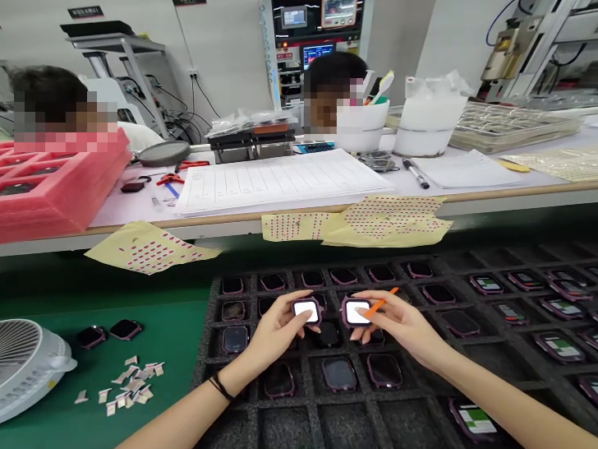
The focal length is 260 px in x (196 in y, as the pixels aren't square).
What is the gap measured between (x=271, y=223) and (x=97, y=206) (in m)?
0.26

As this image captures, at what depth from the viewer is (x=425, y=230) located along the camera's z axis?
0.41 meters

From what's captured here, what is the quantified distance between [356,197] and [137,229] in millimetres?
296

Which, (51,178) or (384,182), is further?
(384,182)

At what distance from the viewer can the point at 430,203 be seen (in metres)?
0.37

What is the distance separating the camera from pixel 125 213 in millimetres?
349

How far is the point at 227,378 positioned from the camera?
0.885 feet

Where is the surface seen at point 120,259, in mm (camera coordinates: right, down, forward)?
(-273, 69, 371)

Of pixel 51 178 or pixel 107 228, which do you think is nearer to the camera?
pixel 51 178

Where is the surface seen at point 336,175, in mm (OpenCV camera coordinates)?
(57, -100, 426)

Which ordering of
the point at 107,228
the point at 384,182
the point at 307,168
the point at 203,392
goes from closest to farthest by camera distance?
the point at 203,392, the point at 107,228, the point at 384,182, the point at 307,168

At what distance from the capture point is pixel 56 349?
0.35 metres

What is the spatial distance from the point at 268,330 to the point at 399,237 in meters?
0.26

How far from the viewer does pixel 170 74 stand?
2.50 metres

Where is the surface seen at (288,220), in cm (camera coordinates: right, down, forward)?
(-1.5, -0.7, 35.8)

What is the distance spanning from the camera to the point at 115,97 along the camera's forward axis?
5.943 feet

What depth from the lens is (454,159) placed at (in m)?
0.47

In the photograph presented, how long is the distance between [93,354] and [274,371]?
0.30 meters

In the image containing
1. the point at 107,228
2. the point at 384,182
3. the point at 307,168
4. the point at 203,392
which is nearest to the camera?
the point at 203,392

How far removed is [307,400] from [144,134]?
3.962 ft

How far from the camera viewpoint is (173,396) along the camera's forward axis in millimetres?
322

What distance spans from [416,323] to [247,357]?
20.6cm
